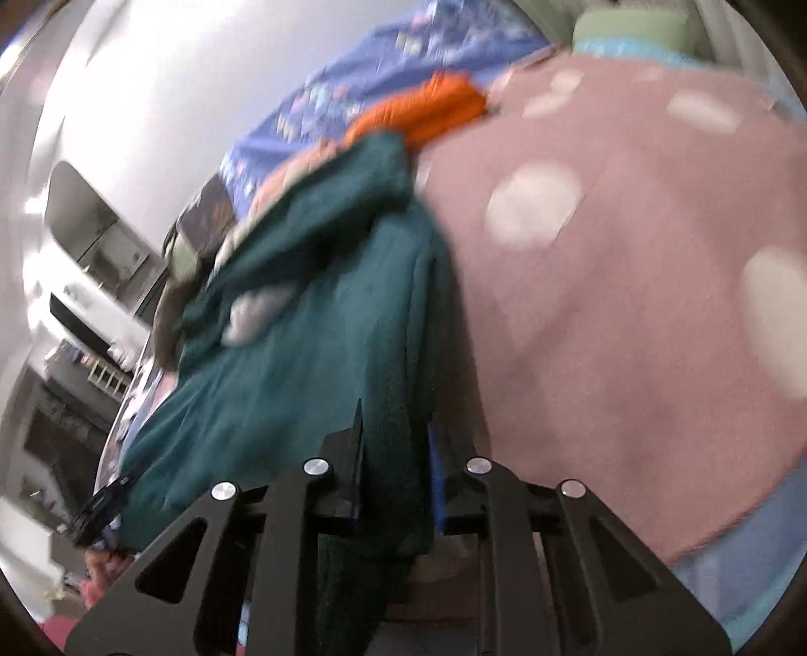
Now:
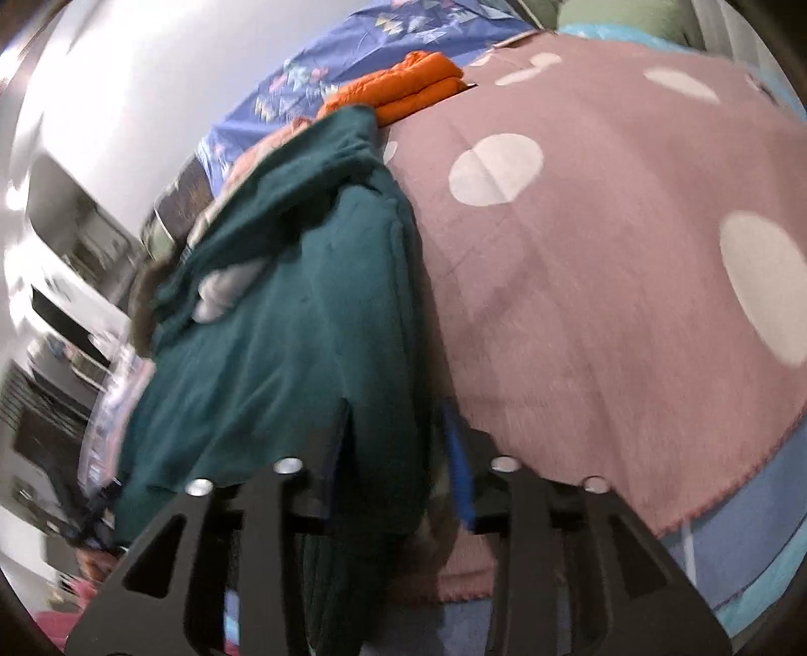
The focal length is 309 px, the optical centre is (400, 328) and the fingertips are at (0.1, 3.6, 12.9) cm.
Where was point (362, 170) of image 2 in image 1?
[396, 200]
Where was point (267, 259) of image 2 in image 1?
[299, 284]
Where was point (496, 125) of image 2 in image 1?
[525, 151]
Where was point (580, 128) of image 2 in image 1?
[609, 157]
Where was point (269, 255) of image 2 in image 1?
[301, 281]
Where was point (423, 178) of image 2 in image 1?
[457, 210]
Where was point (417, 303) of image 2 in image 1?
[444, 333]
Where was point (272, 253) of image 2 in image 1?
[304, 278]
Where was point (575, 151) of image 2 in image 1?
[605, 181]
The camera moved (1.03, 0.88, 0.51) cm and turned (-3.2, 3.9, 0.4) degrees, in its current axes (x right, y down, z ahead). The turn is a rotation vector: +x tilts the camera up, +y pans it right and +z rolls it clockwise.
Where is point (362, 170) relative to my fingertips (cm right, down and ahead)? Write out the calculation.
Same point in image 1: (396, 200)
Lens distortion: too large to triangulate
Depth by eye ≈ 24.0 cm
Right of the camera ≈ -3.3 cm
Down from the camera ≈ -13.6 cm
From the fingertips = (right, down, depth) - fingertips = (-3.3, -13.6, 24.0) - (0.1, 3.6, 12.9) = (-3.4, -17.2, 11.1) cm
Between the fingers? no
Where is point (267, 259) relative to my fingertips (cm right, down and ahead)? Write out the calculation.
Same point in image 1: (299, 284)
Lens distortion: small
With the camera's turn undone = (299, 284) rotated by (3.2, -3.9, -0.4) degrees = (274, 266)
Disparity in x = 274 - 267 = 7 px, too small to triangulate
Depth by eye ≈ 30.0 cm
Right of the camera ≈ -14.1 cm
Down from the camera ≈ -7.3 cm
From the fingertips = (right, down, depth) - fingertips = (-14.1, -7.3, 30.0) - (0.1, 3.6, 12.9) = (-14.2, -10.9, 17.1) cm
Between the fingers? no
